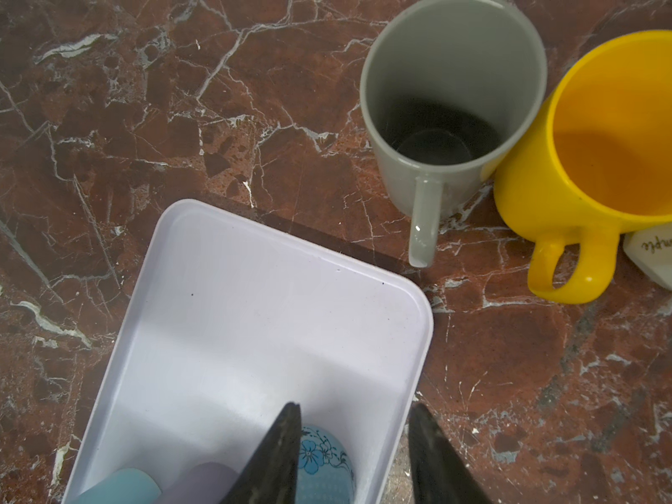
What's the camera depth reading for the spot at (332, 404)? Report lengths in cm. 23.5
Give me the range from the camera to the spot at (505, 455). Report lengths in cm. 20.2
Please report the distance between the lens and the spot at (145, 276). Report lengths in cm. 28.5
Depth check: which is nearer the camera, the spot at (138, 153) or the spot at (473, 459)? spot at (473, 459)
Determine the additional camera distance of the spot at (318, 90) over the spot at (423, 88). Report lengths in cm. 7.6
